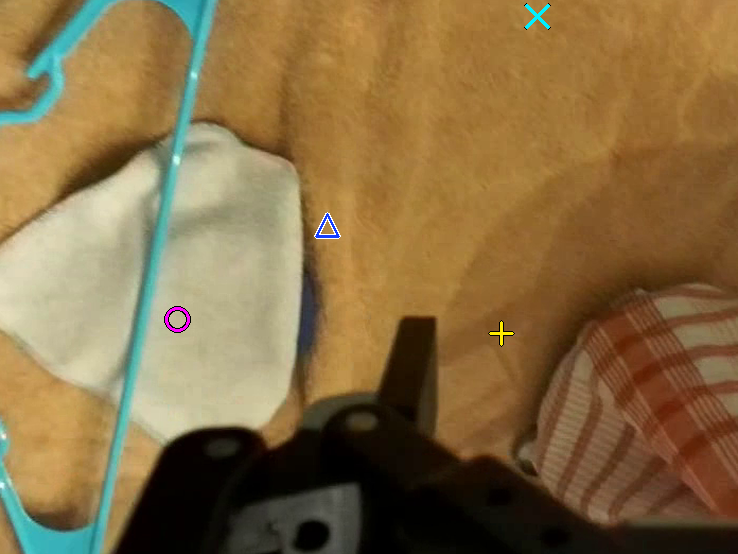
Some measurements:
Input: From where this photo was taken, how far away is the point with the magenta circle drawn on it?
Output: ~49.3 centimetres.
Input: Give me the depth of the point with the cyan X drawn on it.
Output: ~47.3 centimetres.
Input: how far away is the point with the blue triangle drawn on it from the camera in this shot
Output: ~50.5 centimetres.
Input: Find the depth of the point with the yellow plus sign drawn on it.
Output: ~56.0 centimetres.
